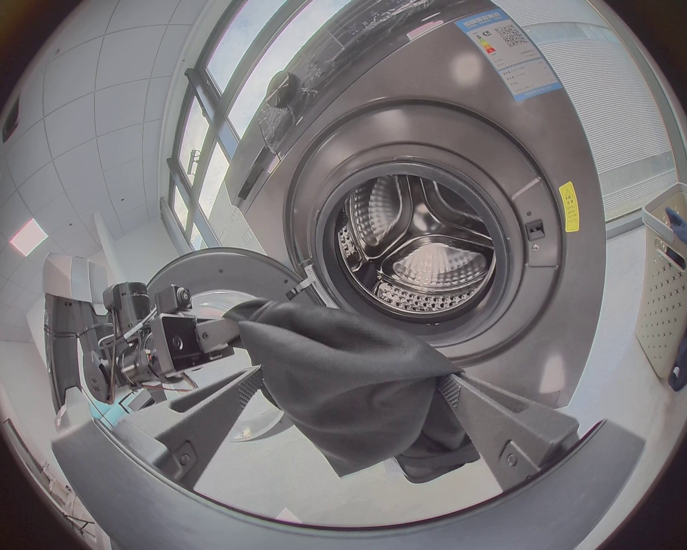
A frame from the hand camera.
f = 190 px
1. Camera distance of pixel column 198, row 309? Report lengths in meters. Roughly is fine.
0.28 m.
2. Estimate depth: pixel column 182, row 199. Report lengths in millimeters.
2272 mm.
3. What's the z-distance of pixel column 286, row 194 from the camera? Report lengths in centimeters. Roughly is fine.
30 cm.
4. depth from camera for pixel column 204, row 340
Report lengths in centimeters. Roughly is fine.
13 cm.
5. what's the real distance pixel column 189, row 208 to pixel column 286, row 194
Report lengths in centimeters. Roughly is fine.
303 cm.
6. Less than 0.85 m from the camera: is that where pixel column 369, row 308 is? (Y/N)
Y.
